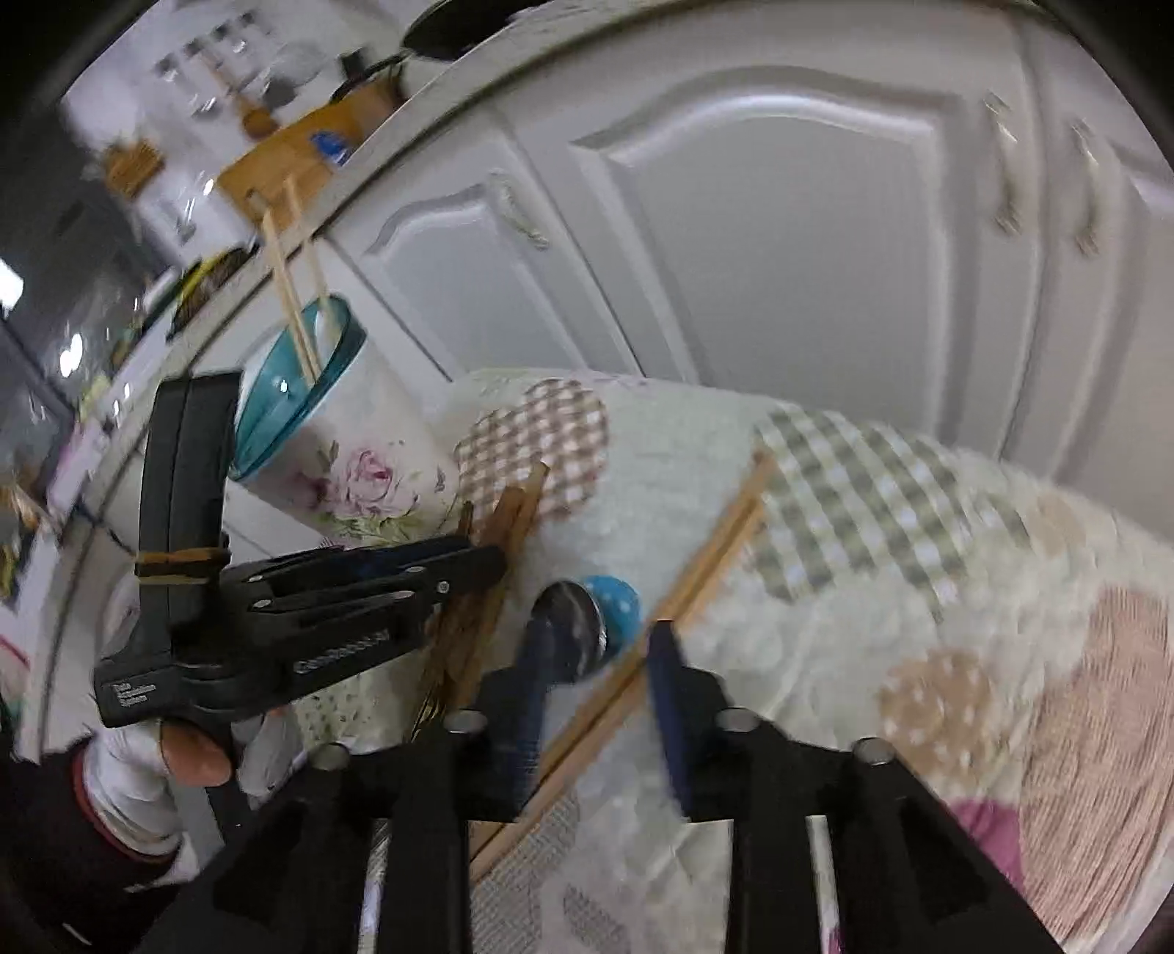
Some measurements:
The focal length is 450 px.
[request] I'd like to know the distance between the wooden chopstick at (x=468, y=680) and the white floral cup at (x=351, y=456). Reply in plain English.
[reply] A string stretched from the wooden chopstick at (x=468, y=680) to the white floral cup at (x=351, y=456) would measure 0.126 m.
